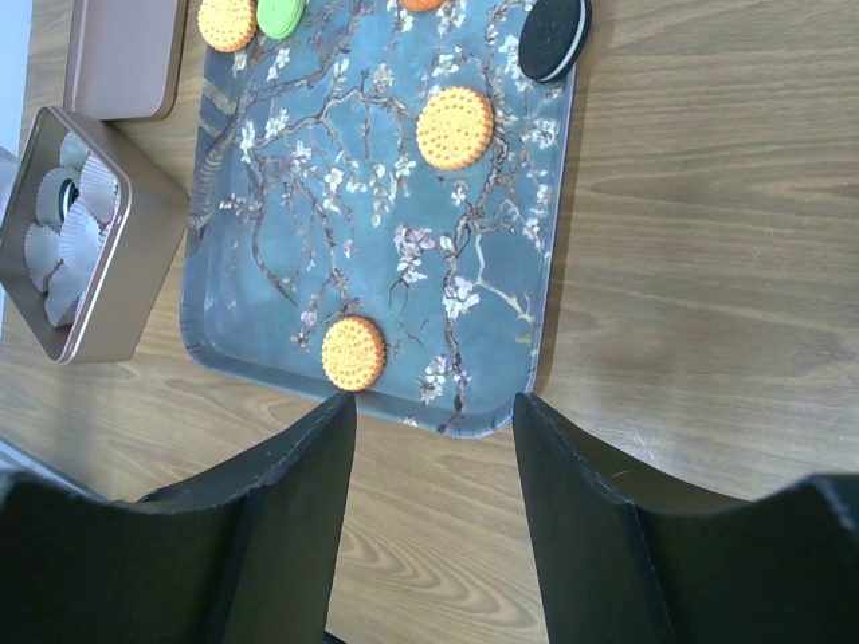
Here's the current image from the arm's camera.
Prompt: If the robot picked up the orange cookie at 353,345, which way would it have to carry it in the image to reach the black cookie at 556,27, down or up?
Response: Up.

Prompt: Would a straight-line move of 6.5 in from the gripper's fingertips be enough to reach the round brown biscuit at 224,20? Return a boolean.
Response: False

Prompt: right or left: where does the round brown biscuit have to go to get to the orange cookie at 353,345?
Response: Right.

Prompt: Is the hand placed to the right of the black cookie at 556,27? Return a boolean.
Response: False

